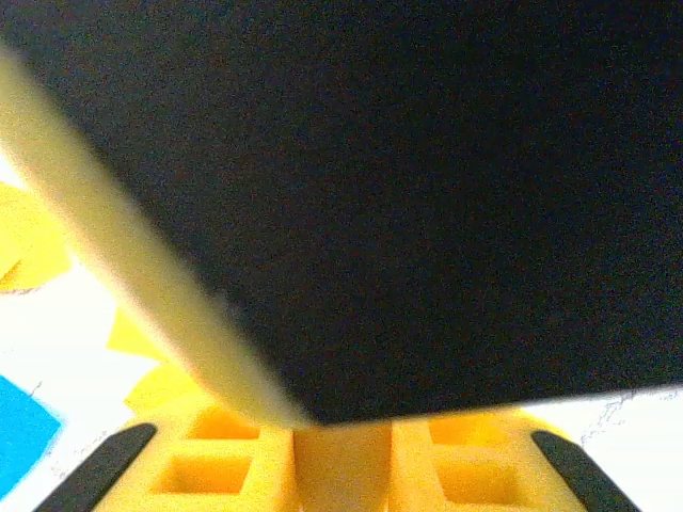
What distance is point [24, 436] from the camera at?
Point [24, 436] sits about 7.3 inches away.

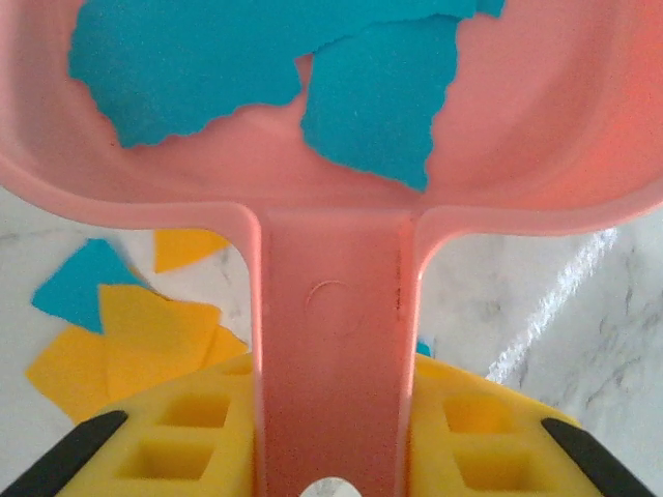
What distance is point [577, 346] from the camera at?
Point [577, 346] sits about 6.8 inches away.

